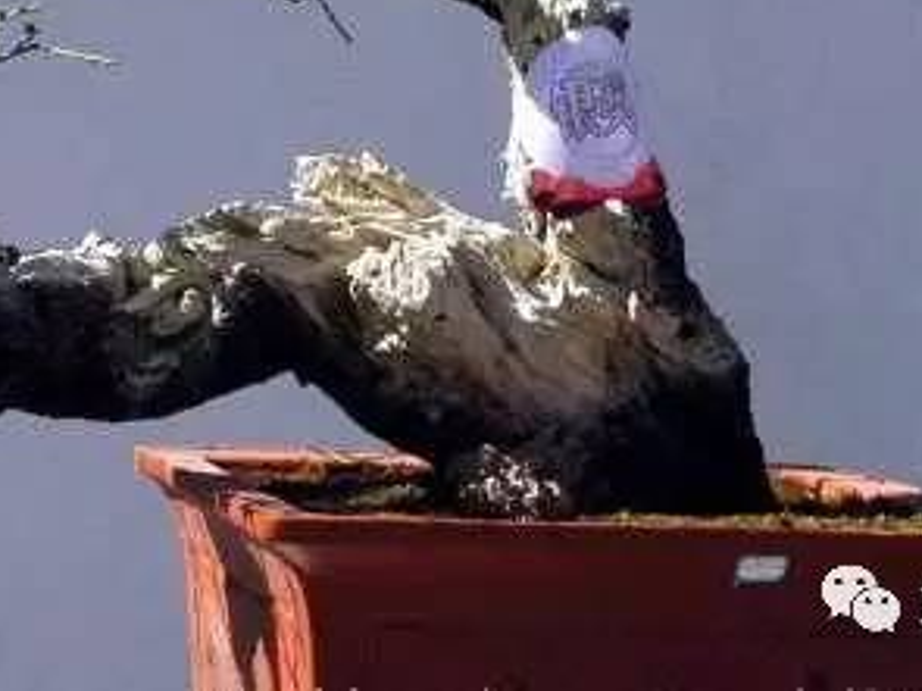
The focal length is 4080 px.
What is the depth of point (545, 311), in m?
1.75
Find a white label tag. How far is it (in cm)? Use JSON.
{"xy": [579, 126], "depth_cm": 173.0}
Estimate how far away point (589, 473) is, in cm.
172.1
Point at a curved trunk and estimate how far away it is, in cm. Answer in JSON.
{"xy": [339, 314], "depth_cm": 176.8}
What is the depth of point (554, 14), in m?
1.74
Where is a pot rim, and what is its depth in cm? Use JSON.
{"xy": [707, 533], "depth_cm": 160.3}
